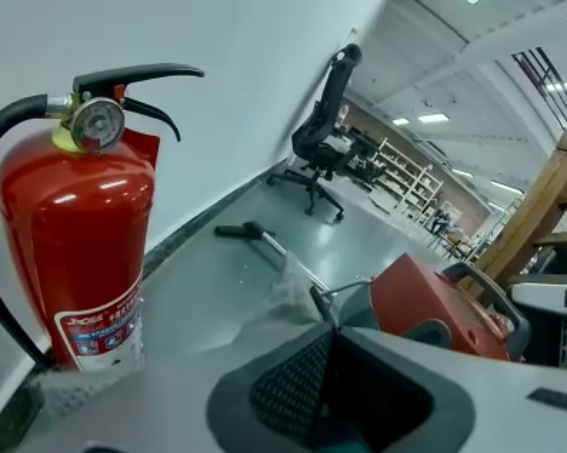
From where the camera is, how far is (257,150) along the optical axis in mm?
1045

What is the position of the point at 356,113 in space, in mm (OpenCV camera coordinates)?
(1625, -2690, 4525)

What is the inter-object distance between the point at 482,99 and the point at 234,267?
13.835ft

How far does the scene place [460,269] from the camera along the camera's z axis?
8.69 inches

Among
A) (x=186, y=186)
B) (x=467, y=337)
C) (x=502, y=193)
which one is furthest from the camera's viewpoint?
(x=502, y=193)

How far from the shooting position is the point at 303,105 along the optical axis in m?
1.43

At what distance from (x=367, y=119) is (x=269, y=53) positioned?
16.119 ft

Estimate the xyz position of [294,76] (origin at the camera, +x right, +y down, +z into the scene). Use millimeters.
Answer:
(25, -643, 822)

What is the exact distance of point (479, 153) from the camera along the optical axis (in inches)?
140.83

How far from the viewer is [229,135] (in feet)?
2.01

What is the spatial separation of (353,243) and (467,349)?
54.20 inches

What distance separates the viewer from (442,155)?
4018mm

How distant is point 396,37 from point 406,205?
342.4 centimetres

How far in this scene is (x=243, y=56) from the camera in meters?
0.40

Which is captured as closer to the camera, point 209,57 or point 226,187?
point 209,57

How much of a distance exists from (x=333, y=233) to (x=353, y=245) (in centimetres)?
16.3

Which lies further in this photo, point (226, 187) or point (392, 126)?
point (392, 126)

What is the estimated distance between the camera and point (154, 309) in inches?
18.57

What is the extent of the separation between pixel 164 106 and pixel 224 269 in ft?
1.65

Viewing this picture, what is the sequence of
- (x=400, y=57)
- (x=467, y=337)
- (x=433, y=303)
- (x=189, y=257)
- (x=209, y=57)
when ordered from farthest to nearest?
(x=400, y=57)
(x=189, y=257)
(x=209, y=57)
(x=433, y=303)
(x=467, y=337)

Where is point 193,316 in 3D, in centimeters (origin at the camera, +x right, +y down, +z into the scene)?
(-22.5, 21.7, 50.8)

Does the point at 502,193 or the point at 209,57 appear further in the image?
the point at 502,193

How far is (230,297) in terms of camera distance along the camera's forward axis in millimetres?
610
